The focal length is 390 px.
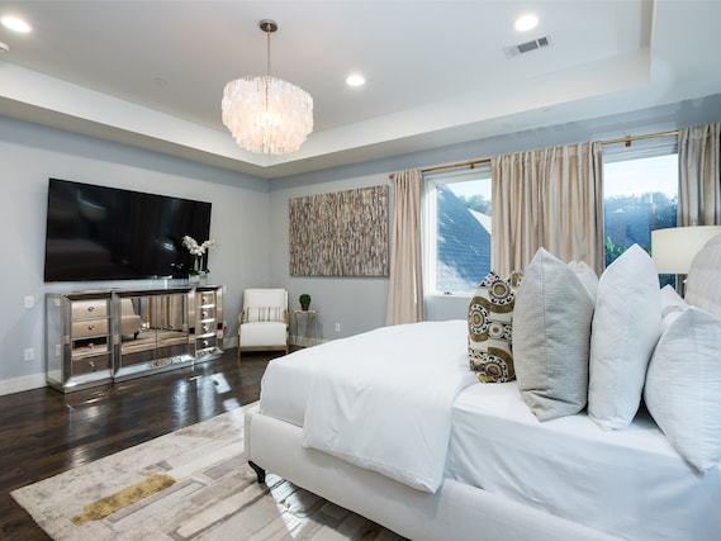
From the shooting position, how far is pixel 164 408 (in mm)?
3322

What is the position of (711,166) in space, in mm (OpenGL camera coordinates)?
(2904, 860, -3242)

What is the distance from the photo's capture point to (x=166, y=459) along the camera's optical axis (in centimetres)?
242

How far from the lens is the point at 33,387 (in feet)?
13.0

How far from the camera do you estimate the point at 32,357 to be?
397 cm

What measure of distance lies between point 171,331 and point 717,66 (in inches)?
220

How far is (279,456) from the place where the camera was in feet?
6.34

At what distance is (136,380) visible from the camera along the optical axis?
165 inches

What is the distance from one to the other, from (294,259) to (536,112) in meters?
3.81

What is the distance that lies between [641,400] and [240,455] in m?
2.17

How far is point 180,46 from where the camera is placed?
315 centimetres

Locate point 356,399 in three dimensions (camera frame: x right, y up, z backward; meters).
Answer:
(-0.02, -0.54, -1.66)

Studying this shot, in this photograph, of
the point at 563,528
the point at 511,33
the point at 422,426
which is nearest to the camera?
the point at 563,528

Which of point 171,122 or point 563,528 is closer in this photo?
point 563,528

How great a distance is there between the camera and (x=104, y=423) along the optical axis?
9.86ft

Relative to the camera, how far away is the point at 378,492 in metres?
1.59

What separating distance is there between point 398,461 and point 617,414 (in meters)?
0.75

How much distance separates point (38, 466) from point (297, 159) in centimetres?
407

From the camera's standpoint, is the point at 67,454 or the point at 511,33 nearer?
the point at 67,454

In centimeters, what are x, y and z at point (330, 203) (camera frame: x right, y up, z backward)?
(-43, 96, -565)

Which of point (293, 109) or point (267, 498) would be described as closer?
point (267, 498)

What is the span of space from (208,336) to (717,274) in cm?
491

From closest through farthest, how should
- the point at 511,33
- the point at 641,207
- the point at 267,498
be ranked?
the point at 267,498 → the point at 511,33 → the point at 641,207
